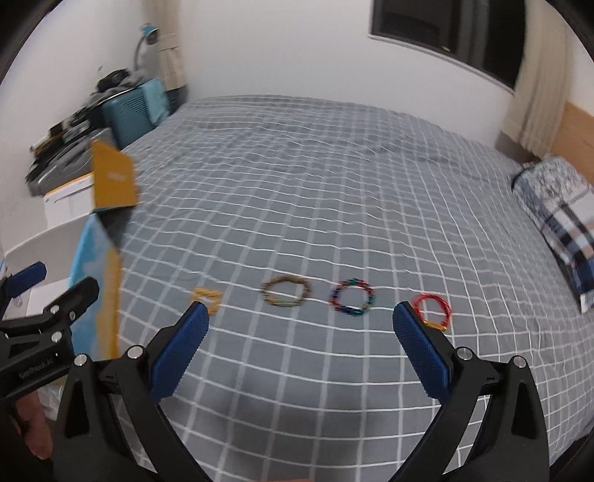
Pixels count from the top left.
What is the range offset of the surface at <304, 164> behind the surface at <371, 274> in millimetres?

271

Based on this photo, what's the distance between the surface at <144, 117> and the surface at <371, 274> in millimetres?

1197

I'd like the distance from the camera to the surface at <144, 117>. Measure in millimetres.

799

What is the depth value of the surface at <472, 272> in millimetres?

361

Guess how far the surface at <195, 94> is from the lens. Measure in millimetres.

1005

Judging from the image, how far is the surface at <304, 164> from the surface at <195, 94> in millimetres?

962

